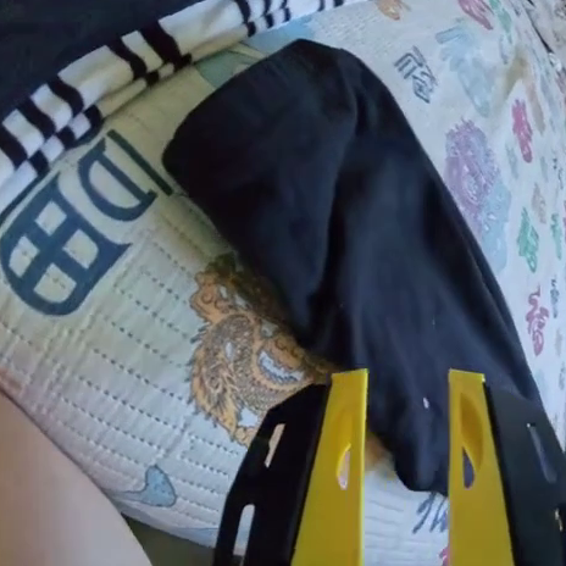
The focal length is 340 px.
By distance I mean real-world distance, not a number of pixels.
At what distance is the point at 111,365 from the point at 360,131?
0.622 feet

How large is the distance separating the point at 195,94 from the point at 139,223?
3.22 inches

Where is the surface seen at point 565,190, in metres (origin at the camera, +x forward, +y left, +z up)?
(0.667, -0.681, 0.285)

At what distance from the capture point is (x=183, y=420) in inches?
6.37

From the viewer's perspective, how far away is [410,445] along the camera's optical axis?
0.214m

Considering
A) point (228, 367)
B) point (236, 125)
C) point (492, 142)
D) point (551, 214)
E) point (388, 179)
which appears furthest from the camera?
point (551, 214)

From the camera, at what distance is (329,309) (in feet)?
0.605

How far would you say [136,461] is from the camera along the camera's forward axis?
0.156 metres

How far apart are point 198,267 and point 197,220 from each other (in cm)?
2.4

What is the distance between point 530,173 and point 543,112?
309 mm

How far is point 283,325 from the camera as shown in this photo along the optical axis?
202 mm

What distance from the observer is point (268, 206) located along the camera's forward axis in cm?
15.2

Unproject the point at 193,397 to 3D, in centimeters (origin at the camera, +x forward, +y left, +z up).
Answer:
(16.5, 4.6, -5.3)

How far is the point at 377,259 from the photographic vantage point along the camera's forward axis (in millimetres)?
223

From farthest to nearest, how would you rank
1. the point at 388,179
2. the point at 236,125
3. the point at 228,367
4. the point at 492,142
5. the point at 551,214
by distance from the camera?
1. the point at 551,214
2. the point at 492,142
3. the point at 388,179
4. the point at 228,367
5. the point at 236,125

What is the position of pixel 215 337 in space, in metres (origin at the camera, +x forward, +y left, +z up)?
(0.176, 0.035, -0.026)

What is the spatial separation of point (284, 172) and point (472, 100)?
15.06 inches

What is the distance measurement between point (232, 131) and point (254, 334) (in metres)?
0.103

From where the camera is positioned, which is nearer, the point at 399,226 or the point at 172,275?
the point at 172,275

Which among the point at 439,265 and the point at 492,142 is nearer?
the point at 439,265

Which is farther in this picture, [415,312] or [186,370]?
[415,312]

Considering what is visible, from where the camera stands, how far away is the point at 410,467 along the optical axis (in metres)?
0.218

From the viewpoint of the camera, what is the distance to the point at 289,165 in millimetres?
152
